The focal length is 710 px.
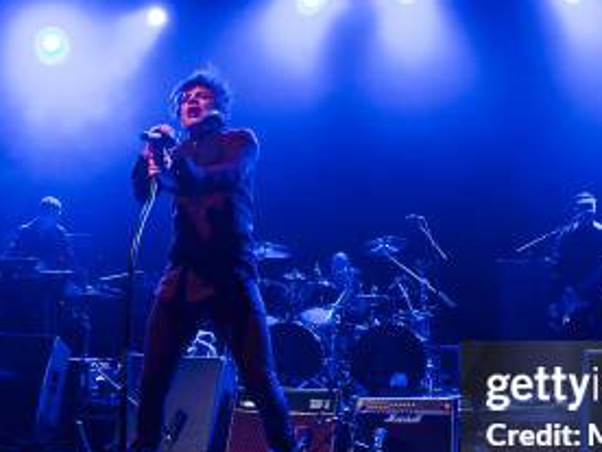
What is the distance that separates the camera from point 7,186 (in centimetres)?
1320

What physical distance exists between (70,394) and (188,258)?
4.42m

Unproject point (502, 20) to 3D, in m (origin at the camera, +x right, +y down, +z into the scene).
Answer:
(3.45, -3.48, 12.05)

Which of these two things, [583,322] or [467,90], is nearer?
[583,322]

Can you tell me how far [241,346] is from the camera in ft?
12.4

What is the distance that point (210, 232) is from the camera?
3813mm

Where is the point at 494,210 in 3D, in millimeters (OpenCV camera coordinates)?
(3418, -260, 12335)

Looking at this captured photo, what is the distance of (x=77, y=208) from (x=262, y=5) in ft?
16.3

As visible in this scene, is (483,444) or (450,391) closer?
(483,444)

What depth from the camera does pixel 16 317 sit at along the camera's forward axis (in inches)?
307

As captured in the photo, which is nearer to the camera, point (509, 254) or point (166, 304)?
point (166, 304)

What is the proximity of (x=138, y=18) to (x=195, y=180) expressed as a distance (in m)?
9.96

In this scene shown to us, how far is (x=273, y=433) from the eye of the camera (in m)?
3.73

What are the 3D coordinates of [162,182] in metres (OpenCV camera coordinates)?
(-0.63, -0.20, 3.31)

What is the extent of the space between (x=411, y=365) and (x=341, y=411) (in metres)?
2.06

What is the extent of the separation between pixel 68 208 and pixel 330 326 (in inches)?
252

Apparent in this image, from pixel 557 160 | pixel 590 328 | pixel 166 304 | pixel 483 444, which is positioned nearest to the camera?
pixel 166 304

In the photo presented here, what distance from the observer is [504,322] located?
10849 millimetres

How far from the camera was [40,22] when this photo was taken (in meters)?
12.6

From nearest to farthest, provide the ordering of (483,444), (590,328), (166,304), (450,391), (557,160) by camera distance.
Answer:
1. (166,304)
2. (483,444)
3. (590,328)
4. (450,391)
5. (557,160)

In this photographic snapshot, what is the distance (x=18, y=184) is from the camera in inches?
520

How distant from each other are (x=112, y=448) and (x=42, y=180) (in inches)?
295

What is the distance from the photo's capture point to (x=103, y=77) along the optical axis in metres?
13.0
